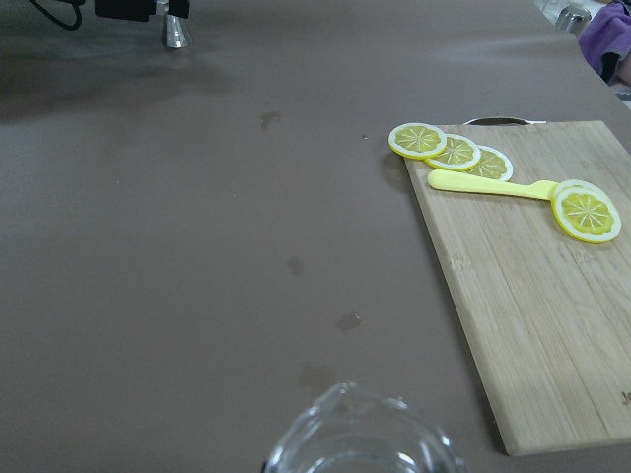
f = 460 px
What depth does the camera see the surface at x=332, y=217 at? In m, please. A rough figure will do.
Approximately 0.42 m
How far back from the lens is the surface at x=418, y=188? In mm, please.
Approximately 437 mm
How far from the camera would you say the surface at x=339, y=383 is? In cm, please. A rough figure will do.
Approximately 32 cm
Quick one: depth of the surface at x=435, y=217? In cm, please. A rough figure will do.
Approximately 41 cm
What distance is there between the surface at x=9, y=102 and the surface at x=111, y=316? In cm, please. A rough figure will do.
Approximately 32 cm
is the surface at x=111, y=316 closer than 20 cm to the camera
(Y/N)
N
